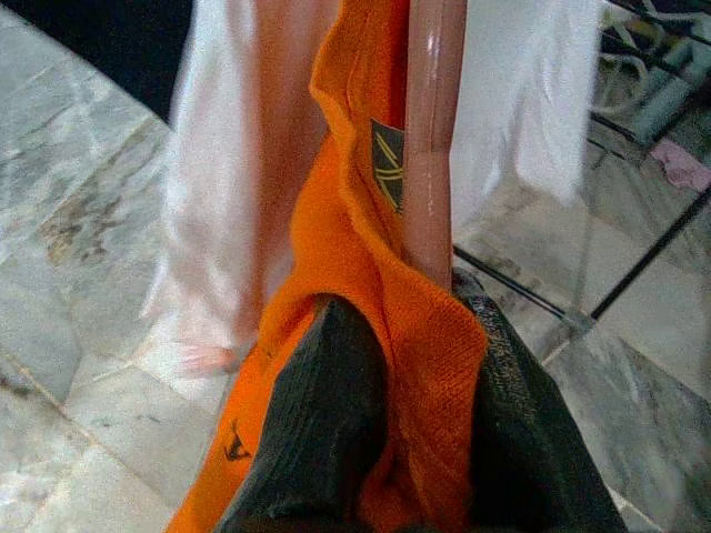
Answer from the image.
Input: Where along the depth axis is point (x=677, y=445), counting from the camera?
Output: 0.828 meters
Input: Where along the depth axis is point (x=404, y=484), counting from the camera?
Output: 0.065 meters
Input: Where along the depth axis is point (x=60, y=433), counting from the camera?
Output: 0.677 meters
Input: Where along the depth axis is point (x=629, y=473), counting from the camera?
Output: 0.785 meters
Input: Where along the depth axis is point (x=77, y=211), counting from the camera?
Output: 0.890 meters
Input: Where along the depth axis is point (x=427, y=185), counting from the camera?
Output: 0.077 meters
